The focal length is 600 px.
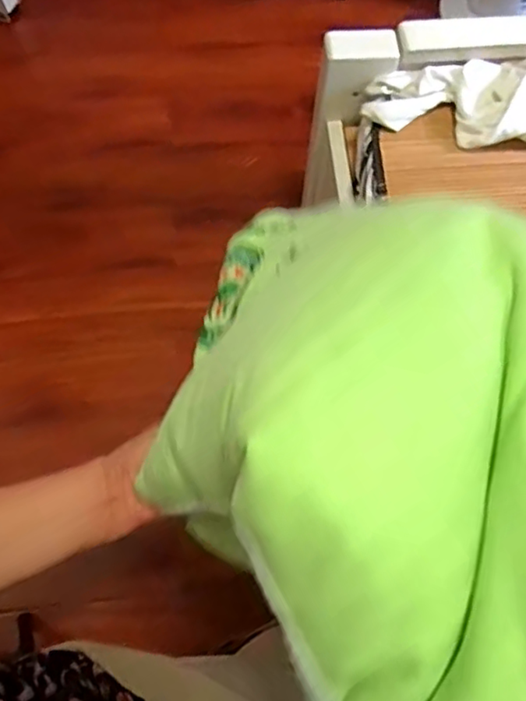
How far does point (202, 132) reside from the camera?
1.212 meters

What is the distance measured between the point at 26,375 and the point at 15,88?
0.635 meters

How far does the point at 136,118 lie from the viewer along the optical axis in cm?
123.3

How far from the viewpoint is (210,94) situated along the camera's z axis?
1237 millimetres

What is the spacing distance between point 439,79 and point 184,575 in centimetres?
84.2

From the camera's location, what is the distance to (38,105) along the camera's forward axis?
1267mm

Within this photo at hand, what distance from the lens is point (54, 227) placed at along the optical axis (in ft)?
3.877

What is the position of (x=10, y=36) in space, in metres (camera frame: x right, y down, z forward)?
(-0.555, -0.694, 1.301)

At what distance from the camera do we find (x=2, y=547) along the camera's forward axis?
0.428 meters

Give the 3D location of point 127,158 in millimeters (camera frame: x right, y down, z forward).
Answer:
(-275, -395, 1217)

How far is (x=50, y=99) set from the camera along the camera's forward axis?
49.99 inches

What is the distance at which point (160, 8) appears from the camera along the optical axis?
4.358 feet

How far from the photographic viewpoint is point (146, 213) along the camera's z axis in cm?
119.2

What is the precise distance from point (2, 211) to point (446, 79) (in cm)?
87.2

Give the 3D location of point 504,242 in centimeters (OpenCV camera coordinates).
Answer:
(13.1, -5.9, 32.0)

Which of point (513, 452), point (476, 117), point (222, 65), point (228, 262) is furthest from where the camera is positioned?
point (222, 65)

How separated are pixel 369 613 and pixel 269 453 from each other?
0.077 metres

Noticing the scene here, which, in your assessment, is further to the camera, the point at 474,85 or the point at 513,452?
the point at 474,85

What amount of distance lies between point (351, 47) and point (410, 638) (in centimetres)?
72.8

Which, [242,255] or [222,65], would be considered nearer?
[242,255]

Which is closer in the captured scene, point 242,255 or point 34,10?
point 242,255

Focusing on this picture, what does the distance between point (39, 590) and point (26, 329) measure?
0.447 m

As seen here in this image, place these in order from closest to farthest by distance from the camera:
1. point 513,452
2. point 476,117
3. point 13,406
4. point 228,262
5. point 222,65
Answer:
point 513,452 → point 228,262 → point 476,117 → point 13,406 → point 222,65
